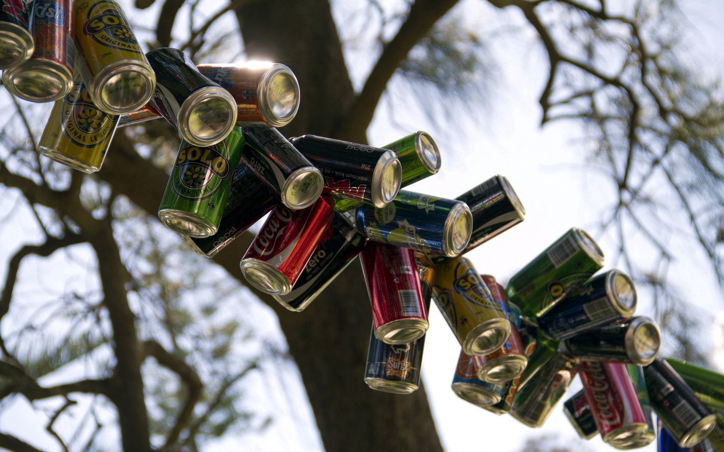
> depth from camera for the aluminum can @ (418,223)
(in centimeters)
Approximately 115.4 centimeters
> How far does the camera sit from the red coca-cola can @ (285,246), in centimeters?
Approximately 113.7 centimeters
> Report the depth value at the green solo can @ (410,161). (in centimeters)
Approximately 116.7 centimeters
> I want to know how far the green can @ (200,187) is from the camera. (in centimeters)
Approximately 106.0 centimeters
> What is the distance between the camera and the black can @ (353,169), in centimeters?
Approximately 110.6 centimeters
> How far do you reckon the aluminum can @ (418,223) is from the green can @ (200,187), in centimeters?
Approximately 24.9 centimeters
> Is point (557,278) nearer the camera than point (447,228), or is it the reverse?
Point (447,228)
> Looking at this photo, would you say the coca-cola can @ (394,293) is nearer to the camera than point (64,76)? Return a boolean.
False
